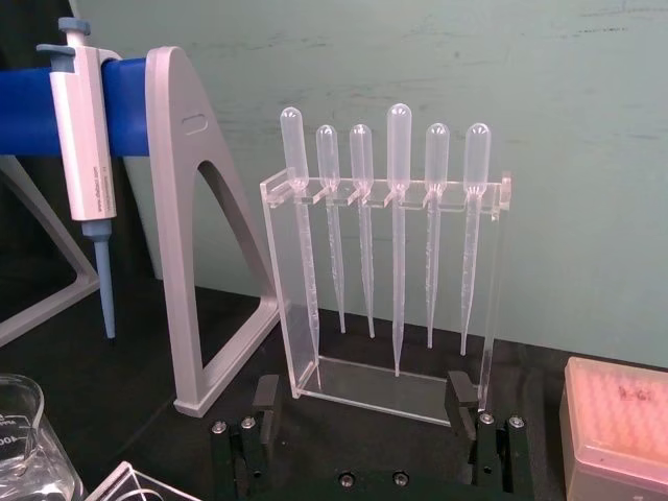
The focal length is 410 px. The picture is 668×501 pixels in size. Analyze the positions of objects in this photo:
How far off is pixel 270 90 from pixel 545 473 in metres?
0.647

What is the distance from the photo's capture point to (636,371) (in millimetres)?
281

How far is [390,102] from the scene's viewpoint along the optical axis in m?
0.631

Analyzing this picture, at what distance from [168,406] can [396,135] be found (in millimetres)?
302

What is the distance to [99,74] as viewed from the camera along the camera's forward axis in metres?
0.293

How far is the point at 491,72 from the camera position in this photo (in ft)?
1.835

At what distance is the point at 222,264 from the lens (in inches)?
37.08

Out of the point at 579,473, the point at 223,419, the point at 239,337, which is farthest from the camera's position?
the point at 239,337

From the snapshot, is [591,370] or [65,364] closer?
[591,370]

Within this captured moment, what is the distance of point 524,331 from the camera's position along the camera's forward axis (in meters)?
0.728

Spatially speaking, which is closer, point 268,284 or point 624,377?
point 624,377

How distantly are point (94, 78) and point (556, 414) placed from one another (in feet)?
1.394

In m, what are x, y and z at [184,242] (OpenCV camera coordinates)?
(-0.110, -0.006, 0.303)

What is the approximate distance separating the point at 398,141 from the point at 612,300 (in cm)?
57.9

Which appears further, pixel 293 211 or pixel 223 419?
pixel 223 419

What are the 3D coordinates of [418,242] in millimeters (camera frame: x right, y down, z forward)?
(149, -15, 723)

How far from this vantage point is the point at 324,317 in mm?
452

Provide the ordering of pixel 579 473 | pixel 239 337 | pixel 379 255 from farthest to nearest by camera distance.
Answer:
pixel 379 255, pixel 239 337, pixel 579 473

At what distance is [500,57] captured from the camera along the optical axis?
547 millimetres

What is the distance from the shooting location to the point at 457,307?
728 millimetres

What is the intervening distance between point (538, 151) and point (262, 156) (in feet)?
1.514

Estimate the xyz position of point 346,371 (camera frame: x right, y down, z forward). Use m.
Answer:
(0.012, 0.107, 0.368)

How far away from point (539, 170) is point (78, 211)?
22.59 inches
